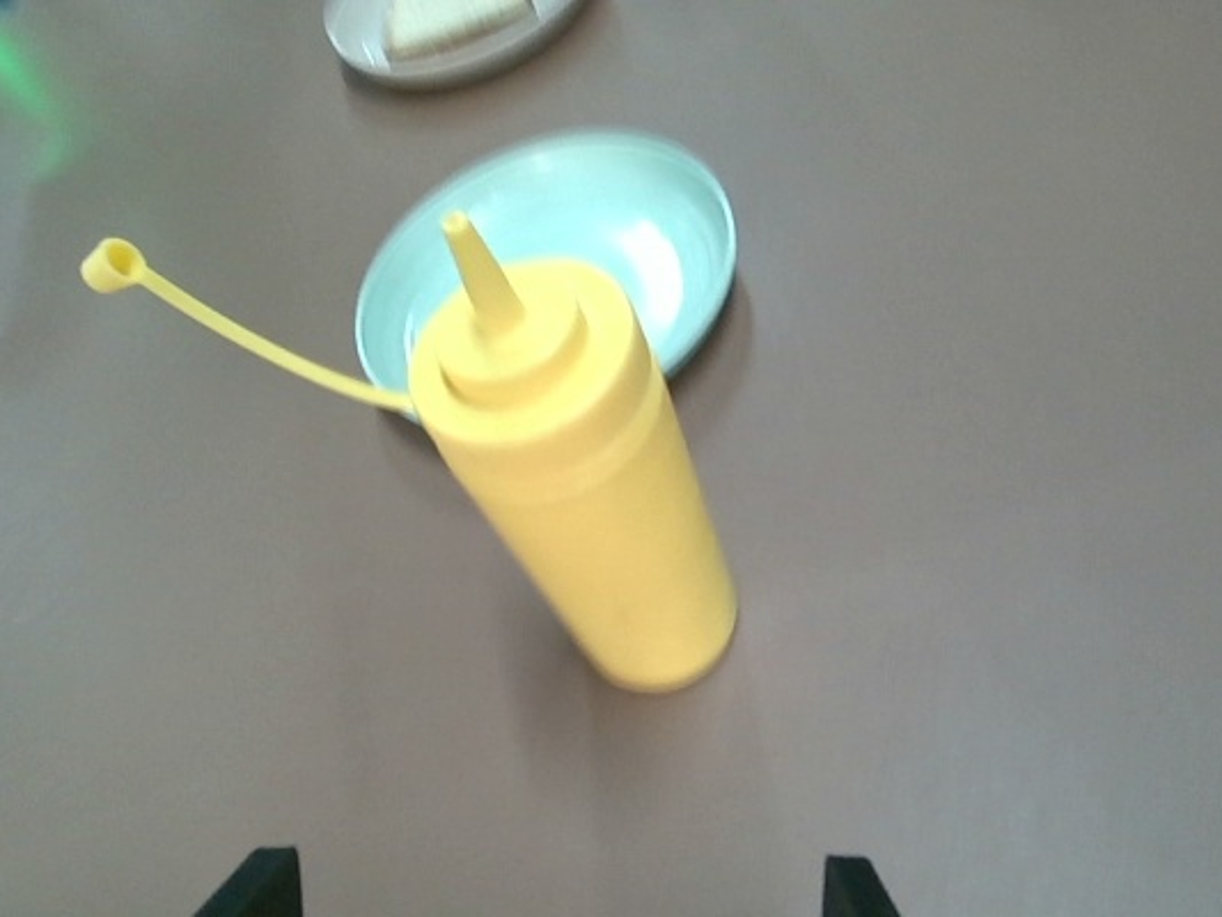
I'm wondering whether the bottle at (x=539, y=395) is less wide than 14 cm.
Yes.

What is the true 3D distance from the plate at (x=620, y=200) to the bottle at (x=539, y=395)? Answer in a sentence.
The actual distance between the plate at (x=620, y=200) and the bottle at (x=539, y=395) is close to 31.6 cm.

